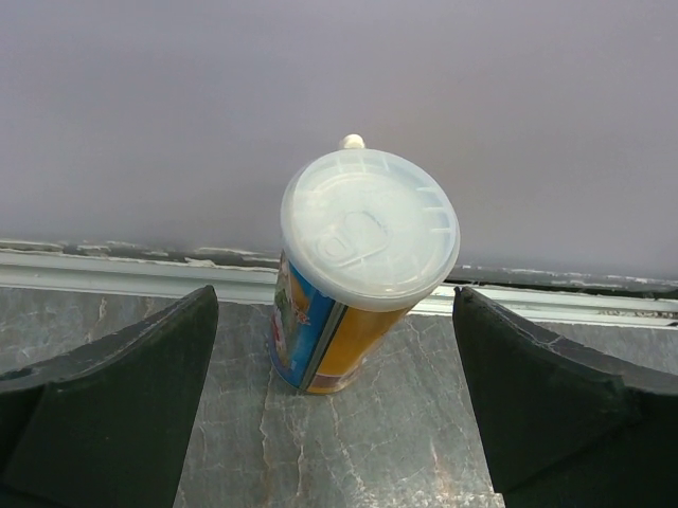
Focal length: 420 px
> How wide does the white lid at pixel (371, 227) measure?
6.3 cm
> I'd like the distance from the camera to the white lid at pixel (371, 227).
14.6 cm
